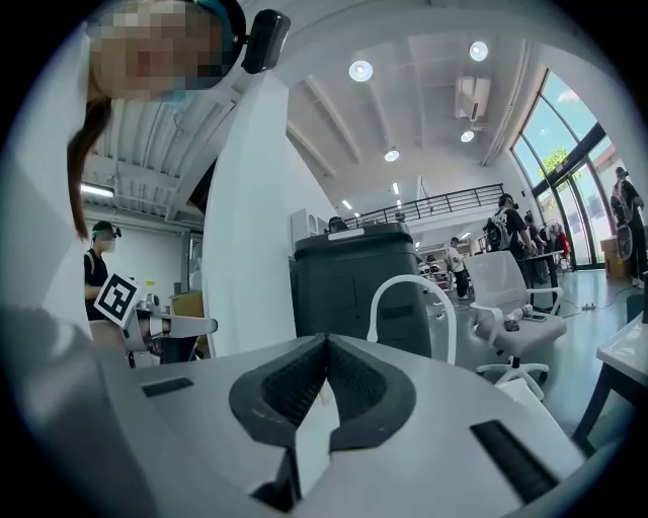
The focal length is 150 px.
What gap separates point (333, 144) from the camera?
441.5 cm

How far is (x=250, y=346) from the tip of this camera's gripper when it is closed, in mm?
411

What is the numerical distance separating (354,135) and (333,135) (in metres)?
0.689

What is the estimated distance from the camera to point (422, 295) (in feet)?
1.744

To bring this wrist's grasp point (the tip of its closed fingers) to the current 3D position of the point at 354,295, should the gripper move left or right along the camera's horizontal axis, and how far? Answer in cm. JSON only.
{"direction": "right", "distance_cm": 11.4}

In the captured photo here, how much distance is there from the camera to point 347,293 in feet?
1.847

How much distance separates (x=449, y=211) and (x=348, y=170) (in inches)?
154.72

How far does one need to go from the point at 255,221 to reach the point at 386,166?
603.2 cm

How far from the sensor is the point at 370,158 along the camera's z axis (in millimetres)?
4971

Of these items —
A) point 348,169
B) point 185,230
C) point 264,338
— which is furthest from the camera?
point 348,169

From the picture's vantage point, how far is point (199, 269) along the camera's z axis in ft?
5.641

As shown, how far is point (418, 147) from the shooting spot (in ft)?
13.888

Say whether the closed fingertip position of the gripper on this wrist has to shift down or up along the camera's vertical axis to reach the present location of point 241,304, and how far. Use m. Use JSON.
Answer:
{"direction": "down", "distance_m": 0.073}

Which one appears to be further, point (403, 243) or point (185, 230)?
point (185, 230)

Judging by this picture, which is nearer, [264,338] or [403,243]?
[264,338]

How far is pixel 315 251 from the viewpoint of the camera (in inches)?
24.68

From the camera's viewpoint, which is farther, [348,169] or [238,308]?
[348,169]

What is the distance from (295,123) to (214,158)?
3.575 m

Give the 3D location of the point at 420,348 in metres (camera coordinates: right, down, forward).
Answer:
(0.355, 0.333, 0.474)

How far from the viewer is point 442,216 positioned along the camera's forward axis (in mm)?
4298

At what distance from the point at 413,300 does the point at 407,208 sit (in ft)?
18.260

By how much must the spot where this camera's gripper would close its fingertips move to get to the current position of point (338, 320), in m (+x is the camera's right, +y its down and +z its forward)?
(0.055, 0.176, 0.451)

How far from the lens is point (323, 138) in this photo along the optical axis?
4.172m

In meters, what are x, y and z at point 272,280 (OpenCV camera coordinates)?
(-0.188, 0.073, 0.521)

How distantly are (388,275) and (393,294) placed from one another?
0.239ft

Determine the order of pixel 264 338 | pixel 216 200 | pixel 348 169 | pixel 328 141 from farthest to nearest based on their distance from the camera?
pixel 348 169
pixel 328 141
pixel 216 200
pixel 264 338

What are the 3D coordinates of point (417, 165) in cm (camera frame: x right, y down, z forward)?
(325.5, -337.7, 446.4)
